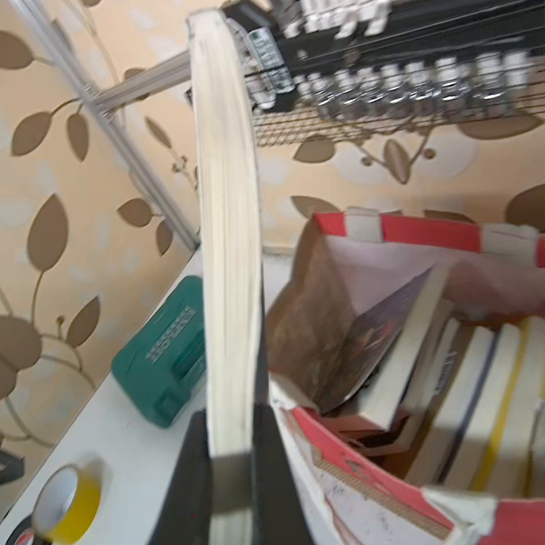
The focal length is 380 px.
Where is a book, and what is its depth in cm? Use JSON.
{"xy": [367, 411], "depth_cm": 31.5}
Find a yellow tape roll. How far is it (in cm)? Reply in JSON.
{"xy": [68, 500], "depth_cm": 61.7}
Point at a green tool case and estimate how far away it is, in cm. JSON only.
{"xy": [158, 367], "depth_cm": 69.2}
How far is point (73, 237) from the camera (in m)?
0.860
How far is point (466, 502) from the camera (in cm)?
21.3
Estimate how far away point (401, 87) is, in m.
0.325
